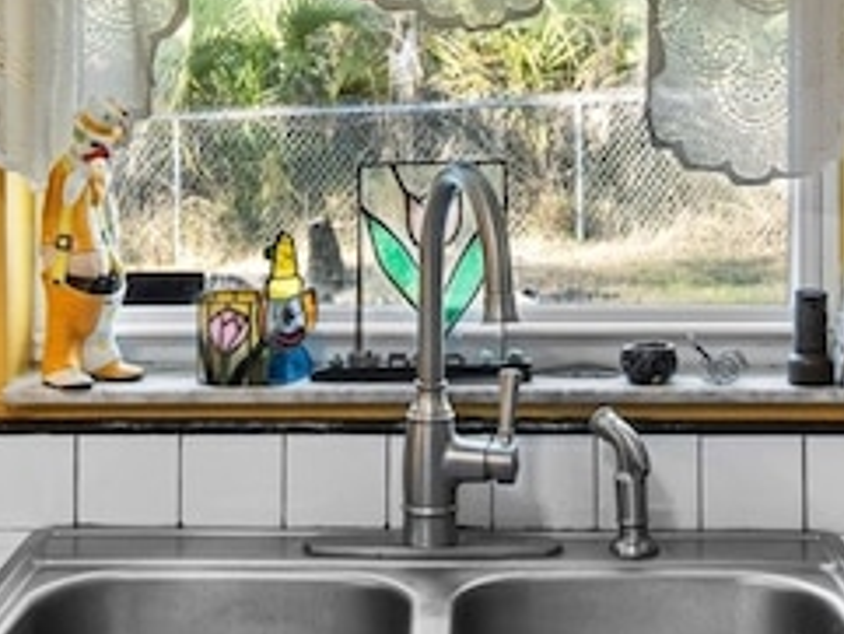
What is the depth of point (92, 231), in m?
2.107
